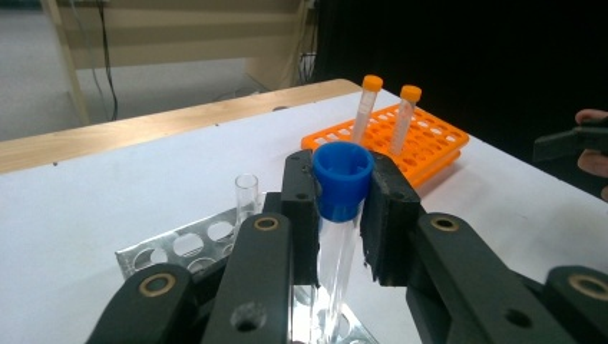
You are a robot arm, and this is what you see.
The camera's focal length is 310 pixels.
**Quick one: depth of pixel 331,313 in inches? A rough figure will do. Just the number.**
5

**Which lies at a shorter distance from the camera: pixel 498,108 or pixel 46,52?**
pixel 498,108

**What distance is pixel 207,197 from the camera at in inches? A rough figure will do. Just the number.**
14

